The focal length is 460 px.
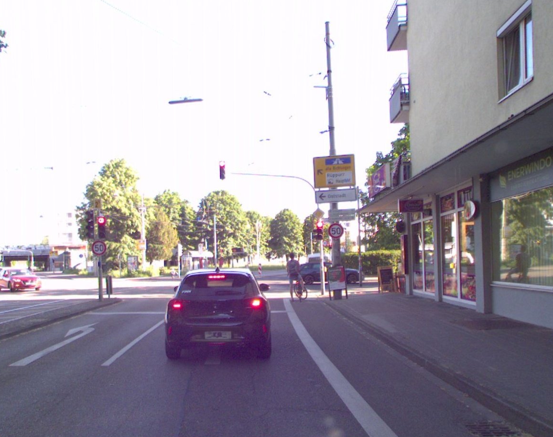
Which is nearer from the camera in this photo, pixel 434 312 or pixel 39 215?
pixel 434 312

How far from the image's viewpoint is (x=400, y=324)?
9.85m

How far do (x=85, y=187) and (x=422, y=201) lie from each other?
4943 centimetres

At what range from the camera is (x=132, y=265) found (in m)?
54.6

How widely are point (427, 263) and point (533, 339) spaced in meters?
8.24

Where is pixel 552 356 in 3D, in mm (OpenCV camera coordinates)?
(3597, 1832, 6452)

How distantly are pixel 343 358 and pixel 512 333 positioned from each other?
10.2ft

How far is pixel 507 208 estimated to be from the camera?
11232 millimetres

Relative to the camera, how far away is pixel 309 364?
684 cm

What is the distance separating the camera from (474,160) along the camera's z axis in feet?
31.8

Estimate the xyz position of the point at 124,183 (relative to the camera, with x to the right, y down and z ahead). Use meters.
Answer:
(-19.39, -4.32, 57.06)

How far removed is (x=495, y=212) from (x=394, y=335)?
4.37 m

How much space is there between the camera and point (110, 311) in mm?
14304

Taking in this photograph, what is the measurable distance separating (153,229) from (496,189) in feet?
185

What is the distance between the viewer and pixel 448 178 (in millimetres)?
11815

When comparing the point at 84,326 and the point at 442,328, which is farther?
the point at 84,326

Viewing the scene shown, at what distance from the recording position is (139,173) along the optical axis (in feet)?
196

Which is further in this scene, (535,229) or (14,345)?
(535,229)

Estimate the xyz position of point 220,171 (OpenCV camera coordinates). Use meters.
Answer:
(-2.64, -2.03, 20.90)

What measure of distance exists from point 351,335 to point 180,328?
12.7ft

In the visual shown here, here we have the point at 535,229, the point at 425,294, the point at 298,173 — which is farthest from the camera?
the point at 298,173

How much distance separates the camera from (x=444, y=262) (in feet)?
46.3

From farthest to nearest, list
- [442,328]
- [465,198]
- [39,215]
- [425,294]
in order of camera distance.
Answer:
[39,215], [425,294], [465,198], [442,328]
